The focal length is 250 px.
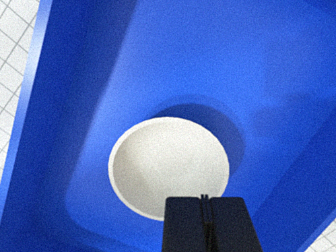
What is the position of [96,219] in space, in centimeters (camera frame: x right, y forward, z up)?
(-6.7, 23.1, -8.8)

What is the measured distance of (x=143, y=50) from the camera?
174 millimetres

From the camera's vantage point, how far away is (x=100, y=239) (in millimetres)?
240

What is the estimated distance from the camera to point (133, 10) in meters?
0.165

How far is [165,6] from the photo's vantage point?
0.163m

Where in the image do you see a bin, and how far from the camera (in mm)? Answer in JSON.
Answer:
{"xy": [210, 68], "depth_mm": 176}

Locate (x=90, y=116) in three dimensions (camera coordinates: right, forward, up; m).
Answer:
(-0.060, 0.193, 0.007)

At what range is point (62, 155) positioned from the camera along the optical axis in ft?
0.680

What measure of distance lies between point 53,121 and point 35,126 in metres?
0.028

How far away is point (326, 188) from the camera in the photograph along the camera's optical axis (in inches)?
6.22

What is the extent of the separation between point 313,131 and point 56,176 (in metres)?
0.214

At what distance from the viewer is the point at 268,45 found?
0.169 meters

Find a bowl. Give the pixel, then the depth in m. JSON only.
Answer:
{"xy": [166, 164], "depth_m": 0.201}

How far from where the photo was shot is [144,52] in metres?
0.174
